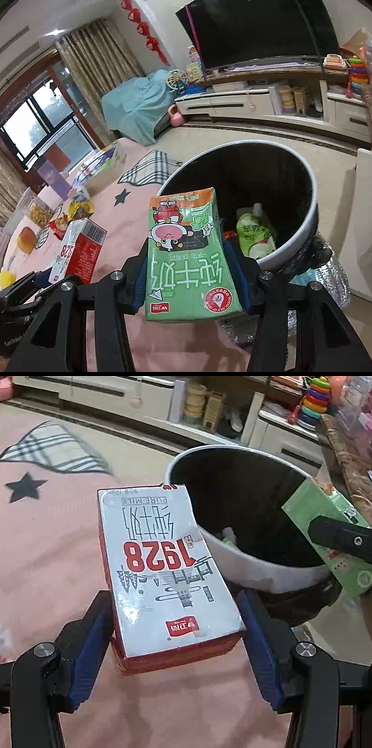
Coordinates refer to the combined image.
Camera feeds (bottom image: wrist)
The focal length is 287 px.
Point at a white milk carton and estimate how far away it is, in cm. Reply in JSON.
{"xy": [165, 575], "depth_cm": 11.0}
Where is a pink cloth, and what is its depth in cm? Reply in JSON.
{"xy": [26, 552], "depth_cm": 21.3}
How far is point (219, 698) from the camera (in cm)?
15.6
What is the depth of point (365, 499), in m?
0.446
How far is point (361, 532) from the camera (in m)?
0.138
